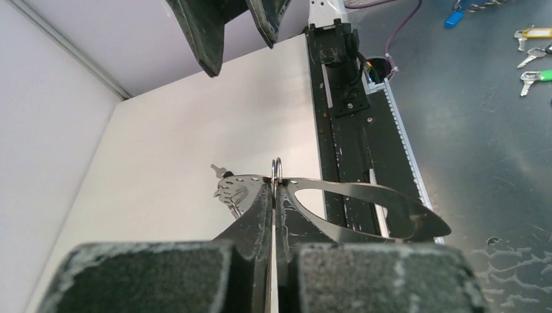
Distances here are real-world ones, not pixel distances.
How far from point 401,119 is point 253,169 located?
1.000 feet

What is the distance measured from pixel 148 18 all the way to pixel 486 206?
92.6cm

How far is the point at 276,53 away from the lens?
2.632ft

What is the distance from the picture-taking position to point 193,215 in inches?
23.59

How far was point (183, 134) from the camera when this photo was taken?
76.4cm

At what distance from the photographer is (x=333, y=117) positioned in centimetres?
58.7

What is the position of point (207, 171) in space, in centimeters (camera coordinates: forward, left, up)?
(65.2, 15.6, -3.4)

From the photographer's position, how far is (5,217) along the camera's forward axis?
64.9 cm

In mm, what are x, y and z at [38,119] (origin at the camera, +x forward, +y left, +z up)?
(762, 640, 99)

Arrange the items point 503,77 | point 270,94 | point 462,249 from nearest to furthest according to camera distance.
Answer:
point 462,249 < point 503,77 < point 270,94

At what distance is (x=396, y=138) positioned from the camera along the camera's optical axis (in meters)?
0.50

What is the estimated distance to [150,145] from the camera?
79.9 centimetres

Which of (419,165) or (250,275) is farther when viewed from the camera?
(419,165)

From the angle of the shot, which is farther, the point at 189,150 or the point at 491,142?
the point at 189,150

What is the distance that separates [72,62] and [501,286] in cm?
116.6

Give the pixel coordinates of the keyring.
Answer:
(366, 199)

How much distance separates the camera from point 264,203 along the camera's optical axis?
11.5 centimetres

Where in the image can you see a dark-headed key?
(220, 172)

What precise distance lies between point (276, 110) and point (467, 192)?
0.42 meters
